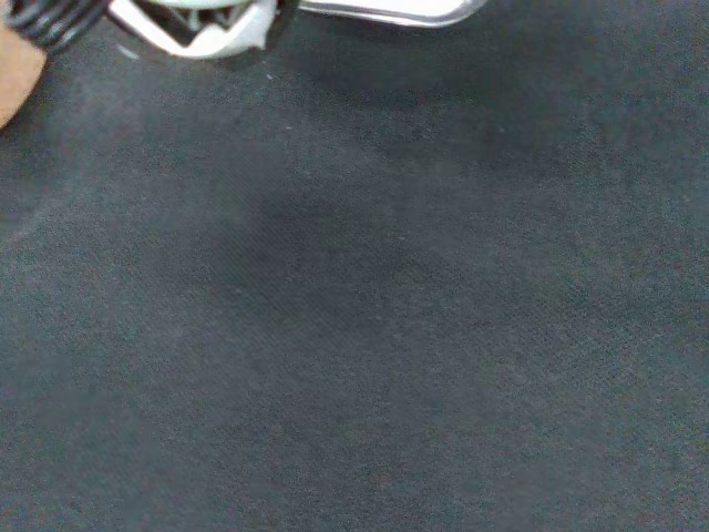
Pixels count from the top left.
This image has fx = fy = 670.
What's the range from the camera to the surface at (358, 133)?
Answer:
14.9 centimeters
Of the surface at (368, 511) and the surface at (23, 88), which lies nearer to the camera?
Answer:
the surface at (368, 511)
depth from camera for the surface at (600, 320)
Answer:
12.5 centimeters
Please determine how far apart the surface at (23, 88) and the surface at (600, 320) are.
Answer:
13.4 centimeters
